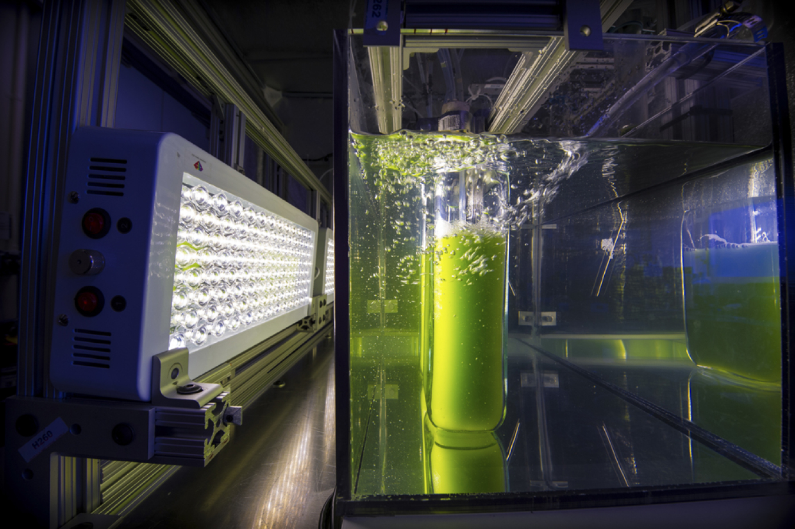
What depth would a depth sensor at the camera report for the white label tag at (43, 439)?
Answer:
342 mm.
distance camera the white light fixture housing at (167, 261)
Answer:
350 mm.
I need the length of the white label tag at (43, 439).
Answer:
50 mm.
